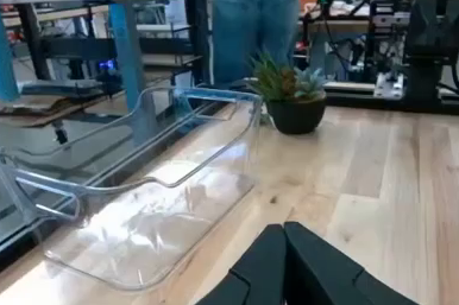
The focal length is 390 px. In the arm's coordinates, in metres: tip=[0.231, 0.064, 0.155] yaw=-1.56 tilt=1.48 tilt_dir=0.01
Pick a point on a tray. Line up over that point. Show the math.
Tray: pixel (131, 215)
Spot straight below the gripper: below the picture
Error right in the picture ≈ -0.140 m
Error up in the picture ≈ 0.265 m
Picture right, in the arm's axes = (cos(yaw), sin(yaw)) = (cos(-1.56), sin(-1.56)) = (0.011, -1.000)
Picture up, in the arm's axes = (-sin(yaw), cos(yaw)) = (1.000, 0.011)
Move = error right * picture right + error up * picture up = -0.140 * (0.011, -1.000) + 0.265 * (1.000, 0.011) = (0.263, 0.143) m
New position = tip + move = (0.231, 0.064) + (0.263, 0.143) = (0.494, 0.207) m
Length of the move = sqrt(0.263^2 + 0.143^2) = 0.299 m
Lined up before the move (within 0.02 m)? 0.299 >= 0.02, so no
